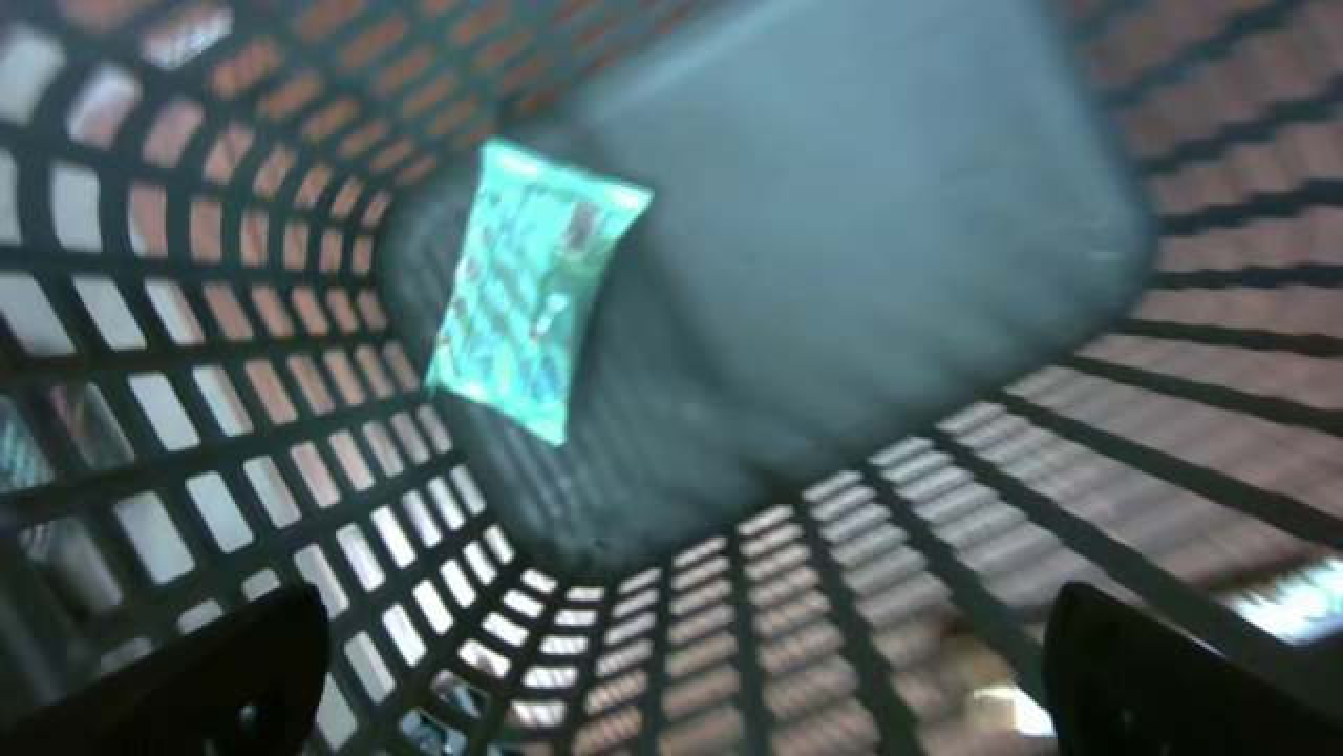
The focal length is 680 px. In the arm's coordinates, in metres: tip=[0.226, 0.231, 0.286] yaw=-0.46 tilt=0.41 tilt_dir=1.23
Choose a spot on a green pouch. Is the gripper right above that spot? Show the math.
Green pouch: pixel (552, 211)
Spot straight below the gripper: (700, 419)
Offset right in the picture ≈ -0.073 m
Offset up in the picture ≈ 0.105 m
Picture right, in the arm's axes = (cos(yaw), sin(yaw)) = (cos(-0.46), sin(-0.46)) = (0.896, -0.444)
Picture up, in the arm's axes = (-sin(yaw), cos(yaw)) = (0.444, 0.896)
Move = offset right × picture right + offset up × picture up = -0.073 × (0.896, -0.444) + 0.105 × (0.444, 0.896) = (-0.019, 0.126) m
Target = tip + move = (0.226, 0.231) + (-0.019, 0.126) = (0.207, 0.357) m
Length of the move = √((-0.019)² + 0.126²) = 0.127 m
Lined up (within 0.02 m)? 0.127 ≥ 0.02, so no
